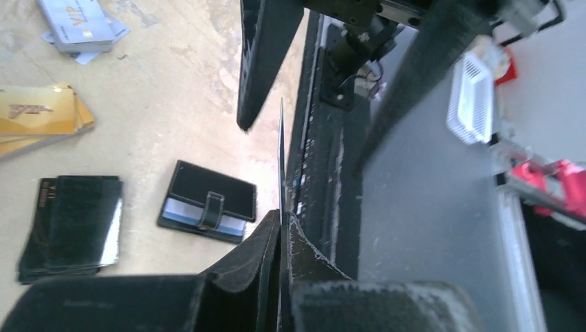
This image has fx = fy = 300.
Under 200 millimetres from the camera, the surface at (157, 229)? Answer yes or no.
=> No
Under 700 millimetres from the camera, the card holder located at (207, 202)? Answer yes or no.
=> Yes
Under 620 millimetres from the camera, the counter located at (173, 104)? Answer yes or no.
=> Yes
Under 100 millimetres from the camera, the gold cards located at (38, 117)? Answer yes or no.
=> No
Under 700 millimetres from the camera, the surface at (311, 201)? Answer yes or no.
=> Yes
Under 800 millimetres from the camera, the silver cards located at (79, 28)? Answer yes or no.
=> Yes
